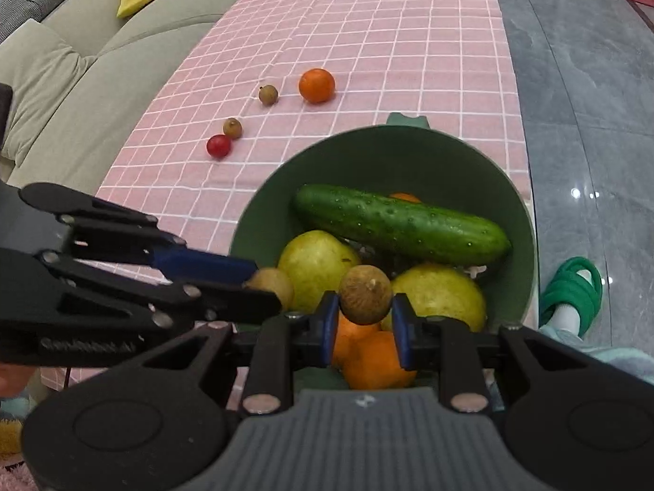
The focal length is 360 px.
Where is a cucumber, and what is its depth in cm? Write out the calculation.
Location: (403, 225)
Edges: (394, 254), (407, 200)
Size in pixels = sqrt((407 - 394)^2 + (254 - 200)^2) = 56 px
True size ≈ 3.7 cm
Distance from the camera = focal length * true size / size in pixels = 360 * 3.7 / 56 = 23.8 cm
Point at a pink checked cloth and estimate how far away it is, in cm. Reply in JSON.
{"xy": [372, 18], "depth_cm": 51.4}
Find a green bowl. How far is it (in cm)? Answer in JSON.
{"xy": [517, 202], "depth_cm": 20.8}
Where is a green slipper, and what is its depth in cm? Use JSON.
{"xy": [573, 291], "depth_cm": 54.5}
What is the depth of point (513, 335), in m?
0.09
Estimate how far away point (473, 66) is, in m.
0.40
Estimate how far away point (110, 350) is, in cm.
8.6
